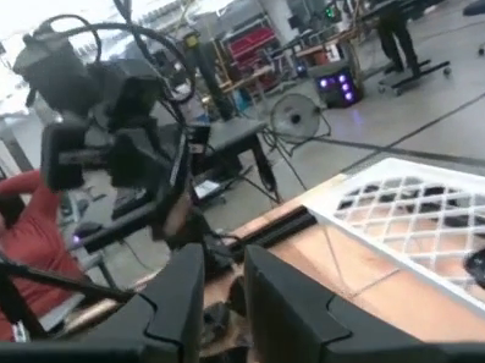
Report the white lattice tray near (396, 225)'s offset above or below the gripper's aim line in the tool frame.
Down 111 millimetres

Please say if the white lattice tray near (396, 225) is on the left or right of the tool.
right

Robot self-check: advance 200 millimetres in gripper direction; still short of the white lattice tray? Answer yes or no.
Yes

